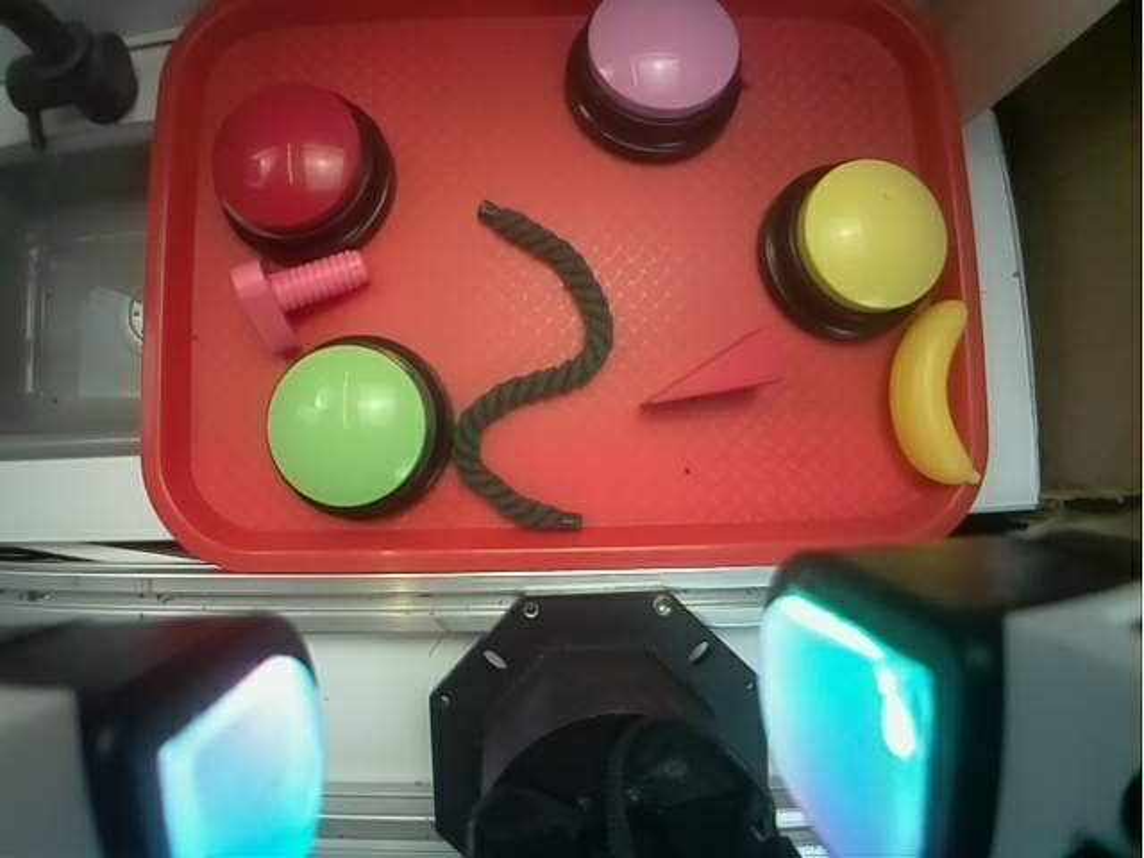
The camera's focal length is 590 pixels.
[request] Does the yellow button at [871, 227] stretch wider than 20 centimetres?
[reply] No.
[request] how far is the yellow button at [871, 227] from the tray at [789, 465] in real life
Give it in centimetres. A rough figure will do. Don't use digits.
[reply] Twelve centimetres.
